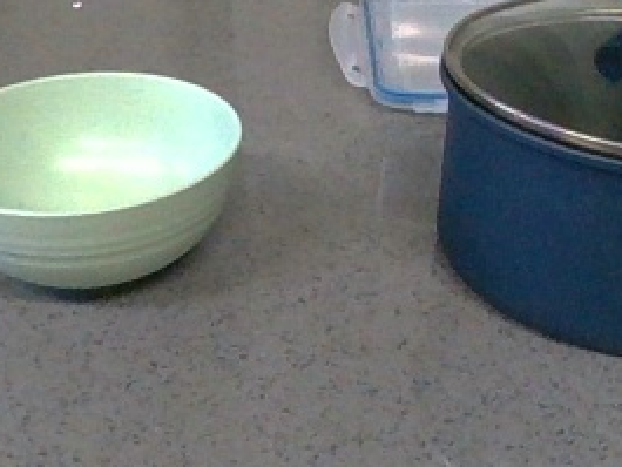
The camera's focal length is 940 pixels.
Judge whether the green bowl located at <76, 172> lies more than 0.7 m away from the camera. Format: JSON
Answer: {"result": false}
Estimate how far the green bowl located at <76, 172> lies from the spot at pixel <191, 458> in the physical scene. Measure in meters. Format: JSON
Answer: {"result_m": 0.183}
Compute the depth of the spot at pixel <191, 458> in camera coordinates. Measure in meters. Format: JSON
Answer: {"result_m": 0.306}
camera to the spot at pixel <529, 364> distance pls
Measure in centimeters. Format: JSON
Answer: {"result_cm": 35.2}
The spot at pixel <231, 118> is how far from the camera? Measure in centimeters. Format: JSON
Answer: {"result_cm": 39.9}
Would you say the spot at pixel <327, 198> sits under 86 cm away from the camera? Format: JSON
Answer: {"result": true}
